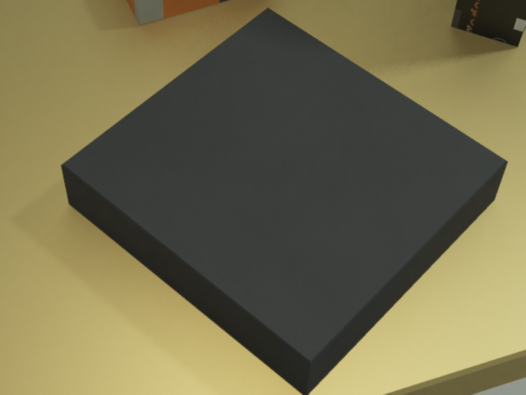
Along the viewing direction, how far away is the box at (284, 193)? It's about 48.8 cm away.
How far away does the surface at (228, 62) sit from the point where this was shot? 53.7 cm or so.
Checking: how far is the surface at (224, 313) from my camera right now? 46.7 cm or so.
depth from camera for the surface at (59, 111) Looks like 55.7 cm.
